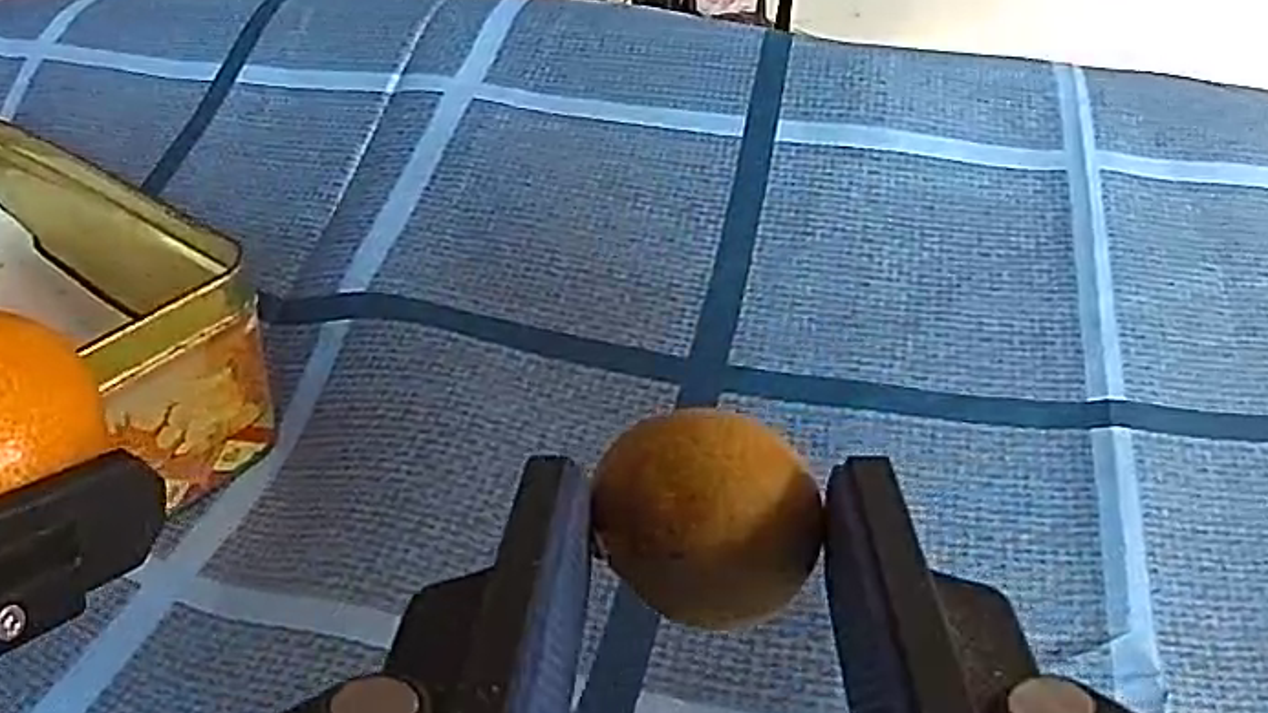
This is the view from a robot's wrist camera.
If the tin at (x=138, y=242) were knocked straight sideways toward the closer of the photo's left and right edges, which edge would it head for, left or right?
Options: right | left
left
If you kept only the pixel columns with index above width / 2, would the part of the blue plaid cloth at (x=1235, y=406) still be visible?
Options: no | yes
yes
